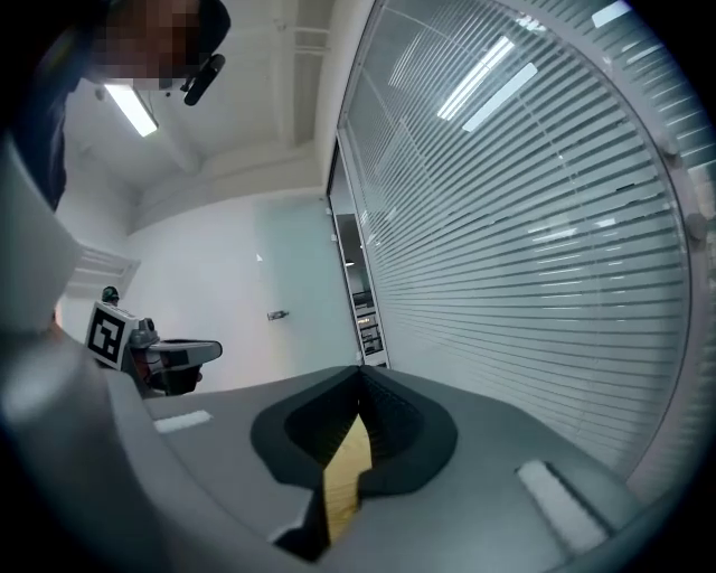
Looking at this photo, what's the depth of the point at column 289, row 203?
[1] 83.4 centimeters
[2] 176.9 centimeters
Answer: 2
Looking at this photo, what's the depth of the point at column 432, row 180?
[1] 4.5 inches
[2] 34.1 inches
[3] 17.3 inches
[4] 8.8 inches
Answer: 3
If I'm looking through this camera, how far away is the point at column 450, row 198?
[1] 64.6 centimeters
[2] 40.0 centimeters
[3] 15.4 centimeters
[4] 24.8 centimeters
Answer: 2
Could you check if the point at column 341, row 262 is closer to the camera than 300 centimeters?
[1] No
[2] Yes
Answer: 2
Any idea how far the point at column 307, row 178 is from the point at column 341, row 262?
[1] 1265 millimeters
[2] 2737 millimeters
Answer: 1
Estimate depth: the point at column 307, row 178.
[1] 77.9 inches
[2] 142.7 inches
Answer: 1
